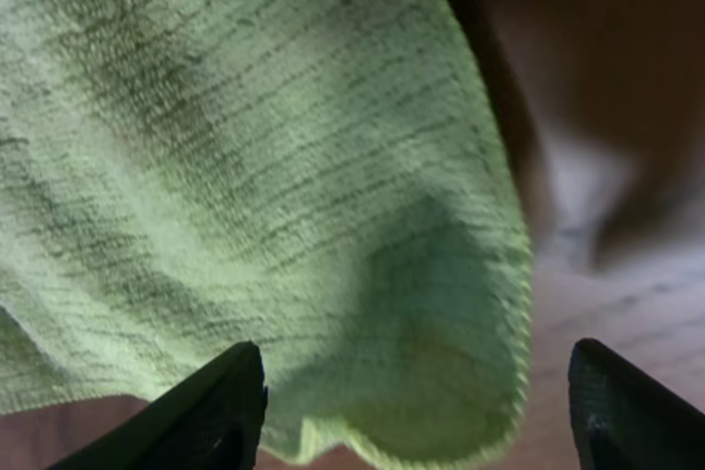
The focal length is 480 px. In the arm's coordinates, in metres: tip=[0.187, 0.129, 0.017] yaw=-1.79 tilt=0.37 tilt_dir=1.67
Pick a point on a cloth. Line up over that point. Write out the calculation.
Cloth: at (225, 179)
Spot straight below the gripper: (440, 308)
Offset right in the picture ≈ -0.060 m
Offset up in the picture ≈ 0.020 m
Picture right, in the arm's axes = (cos(yaw), sin(yaw)) = (cos(-1.79), sin(-1.79)) = (-0.217, -0.976)
Picture up, in the arm's axes = (-sin(yaw), cos(yaw)) = (0.976, -0.217)
Move = offset right × picture right + offset up × picture up = -0.060 × (-0.217, -0.976) + 0.020 × (0.976, -0.217) = (0.033, 0.054) m
Target = tip + move = (0.187, 0.129) + (0.033, 0.054) = (0.220, 0.183) m
Length of the move = √(0.033² + 0.054²) = 0.063 m
Already lined up (within 0.02 m)? 0.063 ≥ 0.02, so no
